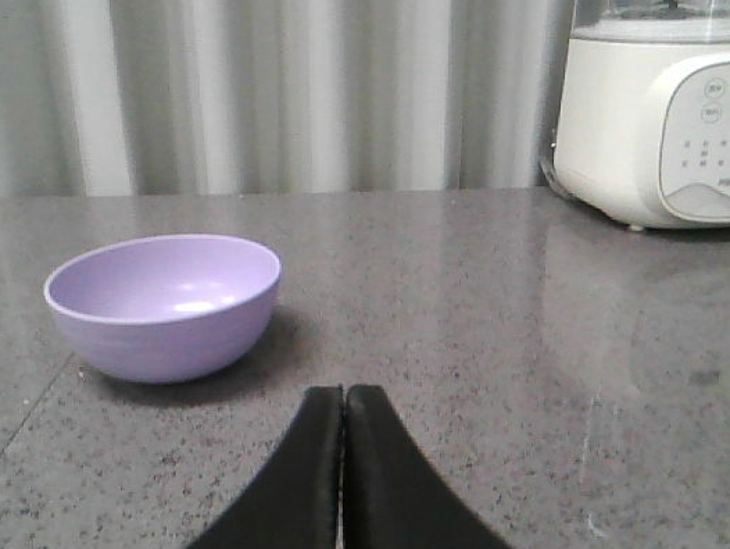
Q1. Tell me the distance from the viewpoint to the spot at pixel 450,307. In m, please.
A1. 0.492 metres

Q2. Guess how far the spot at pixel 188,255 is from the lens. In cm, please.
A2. 45.8 centimetres

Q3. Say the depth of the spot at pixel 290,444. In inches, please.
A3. 3.7 inches

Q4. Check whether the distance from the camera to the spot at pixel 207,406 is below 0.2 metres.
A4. no

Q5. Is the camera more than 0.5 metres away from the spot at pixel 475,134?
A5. yes

